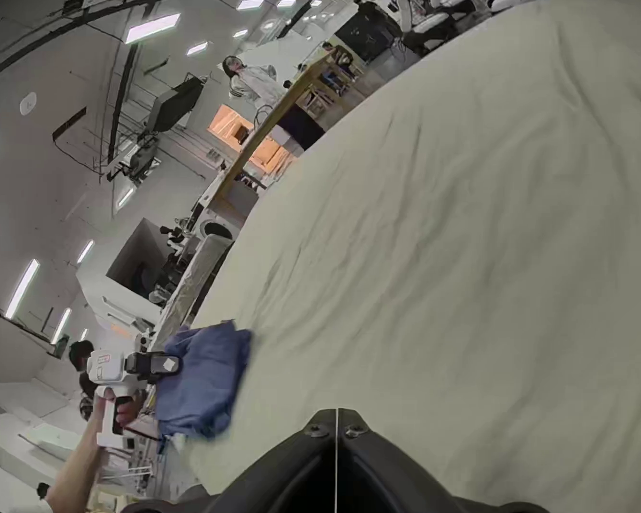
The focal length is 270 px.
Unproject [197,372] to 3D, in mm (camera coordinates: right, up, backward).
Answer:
(-204, -182, -386)

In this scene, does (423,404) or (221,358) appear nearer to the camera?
(423,404)

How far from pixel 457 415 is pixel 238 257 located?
947 mm

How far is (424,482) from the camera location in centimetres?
5.3

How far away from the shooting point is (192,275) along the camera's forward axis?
1946mm

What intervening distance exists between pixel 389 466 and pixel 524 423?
0.285ft

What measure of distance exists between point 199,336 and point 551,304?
1.548 ft

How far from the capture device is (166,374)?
409 millimetres

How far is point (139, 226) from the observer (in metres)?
6.42

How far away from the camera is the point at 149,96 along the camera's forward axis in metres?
6.15

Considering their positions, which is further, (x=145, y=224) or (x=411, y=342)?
(x=145, y=224)

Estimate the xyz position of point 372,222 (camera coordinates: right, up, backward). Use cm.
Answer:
(6.1, 4.2, -32.2)

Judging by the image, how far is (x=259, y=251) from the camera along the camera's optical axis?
0.73 m

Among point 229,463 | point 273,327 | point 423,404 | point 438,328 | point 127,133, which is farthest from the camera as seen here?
point 127,133

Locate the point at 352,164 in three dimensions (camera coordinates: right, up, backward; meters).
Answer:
(0.061, 0.187, -0.527)

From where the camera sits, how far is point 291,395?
9.82 inches

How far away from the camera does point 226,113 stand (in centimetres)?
687.4

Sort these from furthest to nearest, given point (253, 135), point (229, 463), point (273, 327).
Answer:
point (253, 135)
point (273, 327)
point (229, 463)

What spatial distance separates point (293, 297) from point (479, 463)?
309 mm

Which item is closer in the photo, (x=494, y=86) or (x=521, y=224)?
(x=521, y=224)

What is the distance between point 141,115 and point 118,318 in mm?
5669

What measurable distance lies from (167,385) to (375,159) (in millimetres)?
542

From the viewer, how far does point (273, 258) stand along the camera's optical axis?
0.57m
